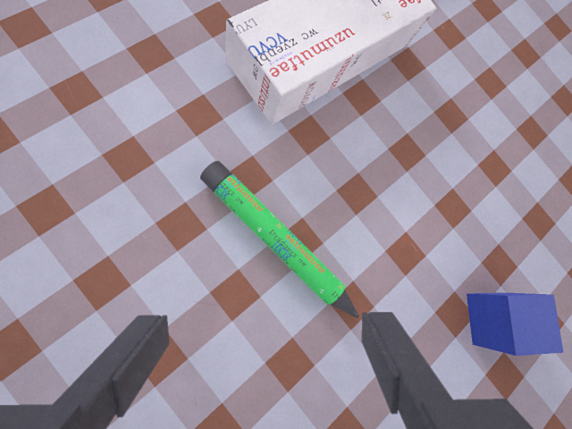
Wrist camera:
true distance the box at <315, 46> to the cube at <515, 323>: 0.20 m
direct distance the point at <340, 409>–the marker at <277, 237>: 0.11 m
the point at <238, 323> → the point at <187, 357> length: 0.03 m
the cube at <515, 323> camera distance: 0.19 m
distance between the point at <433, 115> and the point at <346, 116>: 0.07 m
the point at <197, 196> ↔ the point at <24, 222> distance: 0.09 m
